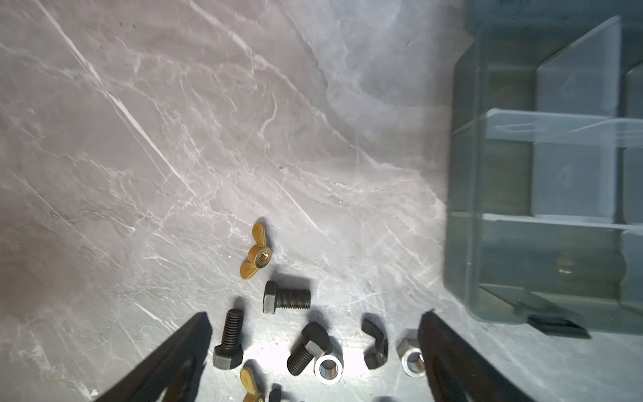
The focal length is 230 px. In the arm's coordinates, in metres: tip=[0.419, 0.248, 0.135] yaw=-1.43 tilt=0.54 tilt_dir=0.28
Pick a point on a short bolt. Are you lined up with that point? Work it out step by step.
Short bolt: pixel (278, 297)
Spot straight below the gripper: (326, 265)
Error right in the picture ≈ -0.041 m
Error up in the picture ≈ -0.023 m
Picture right, in the arm's axes = (cos(yaw), sin(yaw)) = (cos(-1.43), sin(-1.43)) = (0.140, -0.990)
Picture up, in the arm's axes = (-sin(yaw), cos(yaw)) = (0.990, 0.140)
Move = error right * picture right + error up * picture up = -0.041 * (0.140, -0.990) + (-0.023) * (0.990, 0.140) = (-0.029, 0.037) m
Target = tip + move = (0.419, 0.248) + (-0.029, 0.037) = (0.390, 0.285) m
Distance to move = sqrt((-0.029)^2 + 0.037^2) = 0.047 m
Lined up (within 0.02 m)? 0.047 >= 0.02, so no
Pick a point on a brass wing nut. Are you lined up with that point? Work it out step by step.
Brass wing nut: pixel (260, 254)
Spot straight below the gripper: (326, 265)
Error right in the picture ≈ -0.057 m
Error up in the picture ≈ 0.010 m
Picture right, in the arm's axes = (cos(yaw), sin(yaw)) = (cos(-1.43), sin(-1.43)) = (0.140, -0.990)
Picture up, in the arm's axes = (-sin(yaw), cos(yaw)) = (0.990, 0.140)
Move = error right * picture right + error up * picture up = -0.057 * (0.140, -0.990) + 0.010 * (0.990, 0.140) = (0.002, 0.058) m
Target = tip + move = (0.419, 0.248) + (0.002, 0.058) = (0.421, 0.306) m
Distance to move = sqrt(0.002^2 + 0.058^2) = 0.058 m
Lined up (within 0.02 m)? 0.058 >= 0.02, so no
